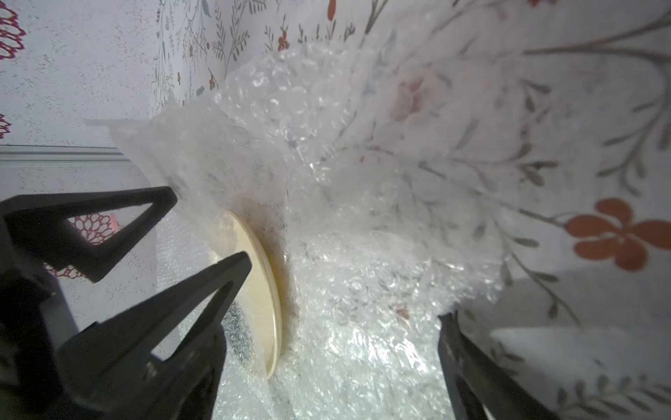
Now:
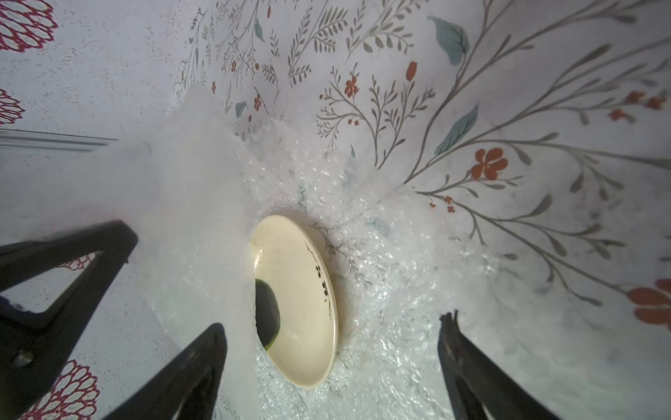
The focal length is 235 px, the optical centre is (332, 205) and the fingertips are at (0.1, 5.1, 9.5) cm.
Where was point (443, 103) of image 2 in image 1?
[363, 36]
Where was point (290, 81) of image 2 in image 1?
[234, 53]
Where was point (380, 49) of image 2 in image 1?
out of view
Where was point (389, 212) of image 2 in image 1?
[328, 175]
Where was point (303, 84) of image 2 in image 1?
[244, 53]
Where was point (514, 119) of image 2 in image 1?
[431, 35]
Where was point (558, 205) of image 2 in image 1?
[482, 130]
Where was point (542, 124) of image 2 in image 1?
[461, 33]
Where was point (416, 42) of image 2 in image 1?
out of view
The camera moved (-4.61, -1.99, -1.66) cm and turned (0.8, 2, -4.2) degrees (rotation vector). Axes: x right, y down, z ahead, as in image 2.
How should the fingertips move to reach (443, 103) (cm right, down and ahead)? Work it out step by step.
Match in image 1: (363, 36)
Lens distortion: small
Corrected for the turn = (363, 36) rotated by (-0.8, -2, 4.2) degrees = (366, 44)
Shift in x = 366 - 443 = -77 px
Pixels from centre = 366 - 332 = 34 px
Depth = (focal length * move right - pixels from centre * move ahead) / shift = (235 * (-4.61) - 34 * (-1.66)) / (-77) = (-1083.35 - (-56.44)) / (-77) = -1026.91 / (-77) = 13.3 cm
Right of the camera ~ 6.3 cm
Down from the camera ~ -5.4 cm
From the fingertips = (right, down, depth) - fingertips = (6.3, -5.4, 13.3) - (0.1, 5.1, 9.5) = (6.2, -10.5, 3.8) cm
Would the fingertips close on that exact spot? no
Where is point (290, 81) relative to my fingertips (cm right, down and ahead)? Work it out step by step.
Match in image 1: (234, 53)
Lens distortion: small
Corrected for the turn = (234, 53) rotated by (-0.8, -2, 4.2) degrees = (237, 48)
Shift in x = 237 - 290 = -53 px
Pixels from centre = 237 - 332 = -95 px
Depth = (focal length * move right - pixels from centre * move ahead) / shift = (235 * (-4.61) - (-95) * (-1.66)) / (-53) = (-1083.35 - 157.7) / (-53) = -1241.05 / (-53) = 23.4 cm
Right of the camera ~ -4.2 cm
Down from the camera ~ -11.5 cm
From the fingertips = (right, down, depth) - fingertips = (-4.2, -11.5, 23.4) - (0.1, 5.1, 9.5) = (-4.3, -16.6, 13.9) cm
Would the fingertips close on that exact spot? no
